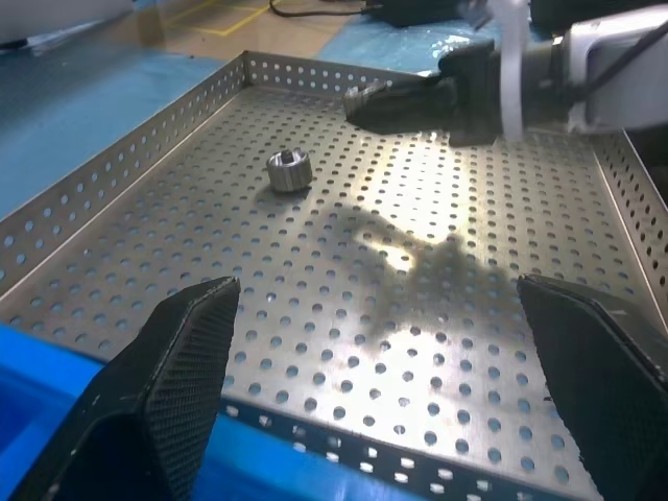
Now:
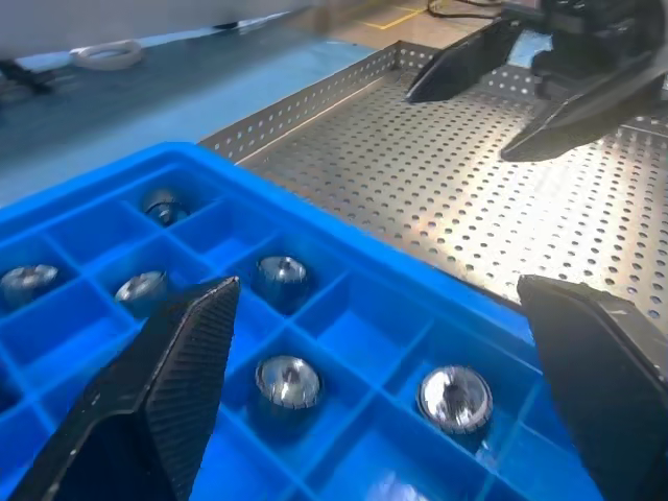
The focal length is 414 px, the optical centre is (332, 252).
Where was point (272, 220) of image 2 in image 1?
hidden
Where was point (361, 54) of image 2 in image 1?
[202, 72]
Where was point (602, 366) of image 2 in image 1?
on the gripper
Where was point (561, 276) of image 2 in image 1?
[512, 349]
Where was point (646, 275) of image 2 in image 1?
hidden
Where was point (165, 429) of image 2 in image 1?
on the gripper
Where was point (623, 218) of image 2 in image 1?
[546, 246]
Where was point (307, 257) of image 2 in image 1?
hidden
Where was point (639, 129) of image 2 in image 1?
hidden
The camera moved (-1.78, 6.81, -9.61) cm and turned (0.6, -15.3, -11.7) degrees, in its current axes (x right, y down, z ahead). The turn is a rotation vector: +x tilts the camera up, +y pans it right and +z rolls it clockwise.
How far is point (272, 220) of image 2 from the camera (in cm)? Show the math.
Same point in image 1: hidden, so can't triangulate
Depth ≈ 27.4 cm
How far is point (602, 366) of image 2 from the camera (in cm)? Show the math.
Same point in image 1: it moves with the camera, so can't triangulate
Depth ≈ 7.1 cm
